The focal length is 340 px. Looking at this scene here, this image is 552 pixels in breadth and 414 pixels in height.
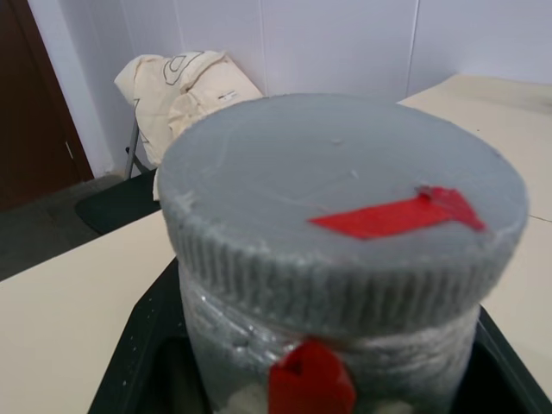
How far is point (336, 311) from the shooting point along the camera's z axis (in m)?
0.05

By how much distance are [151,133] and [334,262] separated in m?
0.94

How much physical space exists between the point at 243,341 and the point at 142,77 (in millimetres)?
991

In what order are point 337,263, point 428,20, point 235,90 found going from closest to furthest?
point 337,263 → point 428,20 → point 235,90

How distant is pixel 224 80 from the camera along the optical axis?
2.498ft

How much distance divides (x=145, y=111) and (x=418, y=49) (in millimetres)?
669

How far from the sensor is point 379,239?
5.0 centimetres

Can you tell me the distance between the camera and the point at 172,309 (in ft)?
0.21

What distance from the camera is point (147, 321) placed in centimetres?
6.3

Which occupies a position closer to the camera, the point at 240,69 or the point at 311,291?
the point at 311,291

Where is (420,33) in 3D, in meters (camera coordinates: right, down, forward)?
(0.240, -0.288, 0.555)

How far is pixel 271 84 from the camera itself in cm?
78.6

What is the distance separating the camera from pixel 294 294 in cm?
5.1

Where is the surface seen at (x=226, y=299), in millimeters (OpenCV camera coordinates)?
(-8, 15, 55)

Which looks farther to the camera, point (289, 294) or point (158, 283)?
point (158, 283)

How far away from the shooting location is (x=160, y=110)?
871mm

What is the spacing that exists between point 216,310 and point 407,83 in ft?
2.11

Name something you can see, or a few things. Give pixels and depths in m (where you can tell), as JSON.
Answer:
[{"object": "jar", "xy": [332, 346]}, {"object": "grey ribbed lid", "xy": [345, 216]}, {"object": "cream-coloured cloth", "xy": [185, 82], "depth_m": 0.775}]
